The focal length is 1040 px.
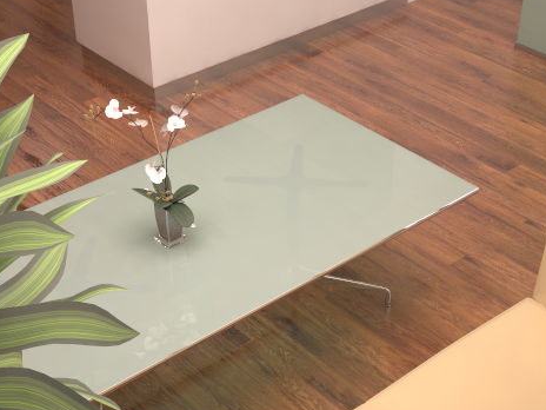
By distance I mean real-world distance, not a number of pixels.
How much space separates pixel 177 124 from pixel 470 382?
46.1 inches

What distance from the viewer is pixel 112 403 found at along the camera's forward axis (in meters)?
1.66

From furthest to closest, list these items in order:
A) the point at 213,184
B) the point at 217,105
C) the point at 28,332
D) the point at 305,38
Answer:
1. the point at 305,38
2. the point at 217,105
3. the point at 213,184
4. the point at 28,332

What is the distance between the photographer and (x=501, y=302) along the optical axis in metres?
4.06

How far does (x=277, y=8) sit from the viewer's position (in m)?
5.69

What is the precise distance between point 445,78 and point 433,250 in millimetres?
1573

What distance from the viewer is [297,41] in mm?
5939

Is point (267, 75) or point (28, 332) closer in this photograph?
point (28, 332)

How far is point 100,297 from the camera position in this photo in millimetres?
3193

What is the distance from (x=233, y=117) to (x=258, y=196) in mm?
1676

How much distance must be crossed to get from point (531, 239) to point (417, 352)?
0.90 m

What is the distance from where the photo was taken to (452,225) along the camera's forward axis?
177 inches

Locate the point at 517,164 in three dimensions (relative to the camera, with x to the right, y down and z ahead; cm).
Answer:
(114, -19, 490)

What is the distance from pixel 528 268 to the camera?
167 inches

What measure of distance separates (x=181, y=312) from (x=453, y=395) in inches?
33.2

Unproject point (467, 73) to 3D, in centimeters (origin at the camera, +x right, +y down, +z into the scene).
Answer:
(105, -71, 567)

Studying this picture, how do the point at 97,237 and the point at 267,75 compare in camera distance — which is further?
the point at 267,75

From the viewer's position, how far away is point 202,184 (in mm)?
3725

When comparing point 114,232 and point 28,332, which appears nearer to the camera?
point 28,332

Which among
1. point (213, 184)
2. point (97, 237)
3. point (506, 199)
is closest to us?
point (97, 237)

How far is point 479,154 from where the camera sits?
4.97 metres

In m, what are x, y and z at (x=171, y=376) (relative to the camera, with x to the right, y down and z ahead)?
(-0.37, 0.62, 3.71)

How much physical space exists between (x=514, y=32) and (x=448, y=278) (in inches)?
95.3
